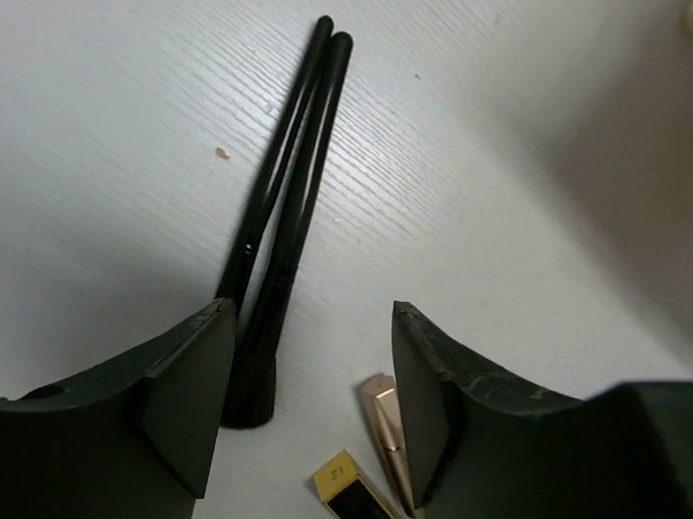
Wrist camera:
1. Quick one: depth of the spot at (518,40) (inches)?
9.3
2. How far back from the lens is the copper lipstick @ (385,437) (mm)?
236
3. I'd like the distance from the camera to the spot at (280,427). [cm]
23.4
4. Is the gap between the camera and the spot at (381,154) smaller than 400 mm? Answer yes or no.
Yes
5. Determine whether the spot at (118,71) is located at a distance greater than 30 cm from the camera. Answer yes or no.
No
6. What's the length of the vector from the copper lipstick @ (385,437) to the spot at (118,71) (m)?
0.211
